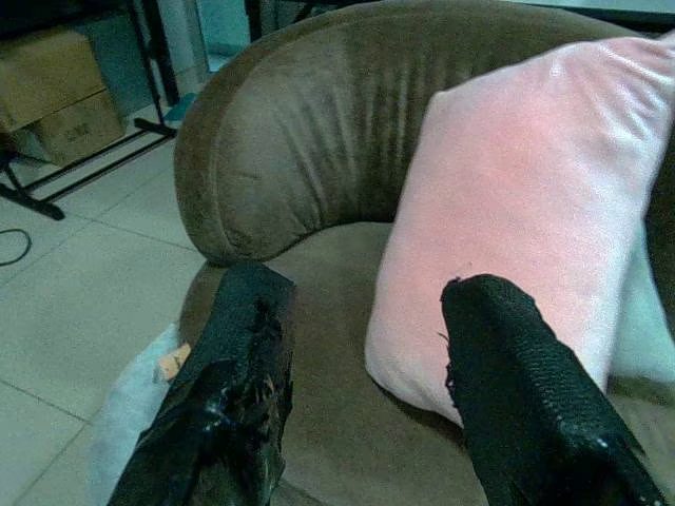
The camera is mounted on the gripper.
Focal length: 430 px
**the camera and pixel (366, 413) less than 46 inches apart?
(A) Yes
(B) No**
A

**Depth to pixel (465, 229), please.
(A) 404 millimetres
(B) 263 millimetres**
A

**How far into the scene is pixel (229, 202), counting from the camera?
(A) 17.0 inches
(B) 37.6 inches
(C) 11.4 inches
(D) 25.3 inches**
D

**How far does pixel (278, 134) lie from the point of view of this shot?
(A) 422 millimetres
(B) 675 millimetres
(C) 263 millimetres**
B

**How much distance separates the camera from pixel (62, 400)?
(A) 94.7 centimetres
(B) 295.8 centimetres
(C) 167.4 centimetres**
A

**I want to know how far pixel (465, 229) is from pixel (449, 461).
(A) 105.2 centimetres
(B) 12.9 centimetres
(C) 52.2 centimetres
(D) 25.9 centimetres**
D

